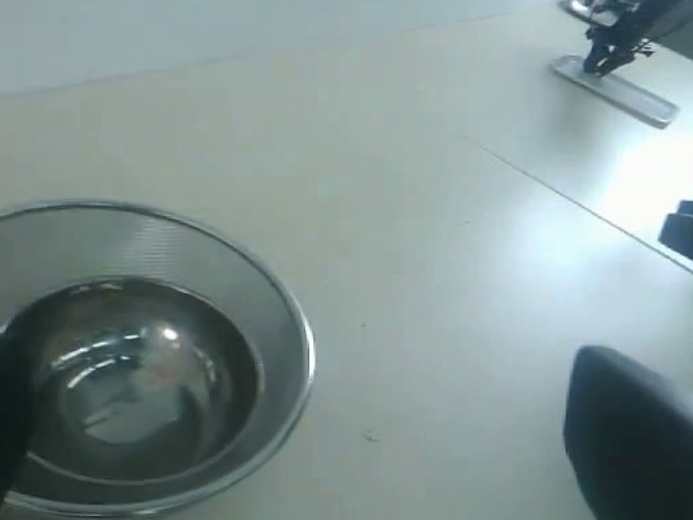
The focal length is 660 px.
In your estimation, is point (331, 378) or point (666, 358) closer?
point (331, 378)

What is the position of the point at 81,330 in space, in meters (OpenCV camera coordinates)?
(-0.151, 0.040, 0.377)

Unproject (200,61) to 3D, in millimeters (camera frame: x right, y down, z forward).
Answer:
(-172, -234, 768)

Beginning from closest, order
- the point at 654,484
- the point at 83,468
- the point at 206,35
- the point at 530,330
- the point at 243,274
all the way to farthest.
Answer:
the point at 654,484 < the point at 83,468 < the point at 243,274 < the point at 530,330 < the point at 206,35

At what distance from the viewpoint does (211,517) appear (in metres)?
0.375

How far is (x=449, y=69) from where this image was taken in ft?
3.585

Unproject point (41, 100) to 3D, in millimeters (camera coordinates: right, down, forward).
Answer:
(-298, -156, 634)

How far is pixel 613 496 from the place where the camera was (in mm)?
111

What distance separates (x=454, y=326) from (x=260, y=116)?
13.43 inches

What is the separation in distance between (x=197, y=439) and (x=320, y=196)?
13.76 inches

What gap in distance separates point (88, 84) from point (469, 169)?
1.489 ft

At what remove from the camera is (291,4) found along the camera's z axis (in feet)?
2.720

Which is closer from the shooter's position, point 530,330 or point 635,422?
point 635,422

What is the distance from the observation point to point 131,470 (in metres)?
0.329

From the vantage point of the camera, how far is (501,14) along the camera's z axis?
4.601 feet

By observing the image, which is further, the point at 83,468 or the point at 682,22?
the point at 682,22

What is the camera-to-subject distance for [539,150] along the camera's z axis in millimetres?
956

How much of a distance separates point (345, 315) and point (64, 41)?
373 millimetres

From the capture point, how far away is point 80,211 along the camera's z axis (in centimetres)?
42.1

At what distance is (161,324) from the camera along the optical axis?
391mm

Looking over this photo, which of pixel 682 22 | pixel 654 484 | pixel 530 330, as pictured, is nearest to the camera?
pixel 654 484

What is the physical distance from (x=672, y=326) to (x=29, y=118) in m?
0.659

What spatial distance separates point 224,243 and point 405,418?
0.178 m
